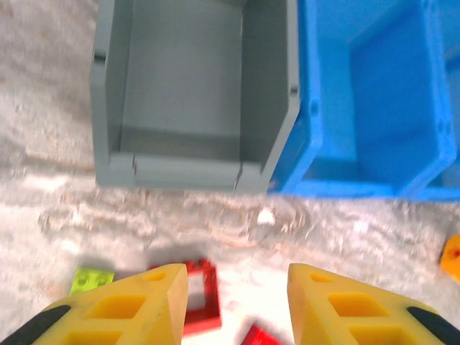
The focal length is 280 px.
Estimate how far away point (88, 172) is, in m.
0.28
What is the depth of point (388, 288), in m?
0.36
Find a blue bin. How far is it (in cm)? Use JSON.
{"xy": [372, 136], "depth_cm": 34.8}
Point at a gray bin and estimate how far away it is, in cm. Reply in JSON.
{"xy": [195, 85], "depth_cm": 31.9}
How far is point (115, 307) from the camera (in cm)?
7.1
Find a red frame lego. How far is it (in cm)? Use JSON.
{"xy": [205, 319], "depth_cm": 26.2}
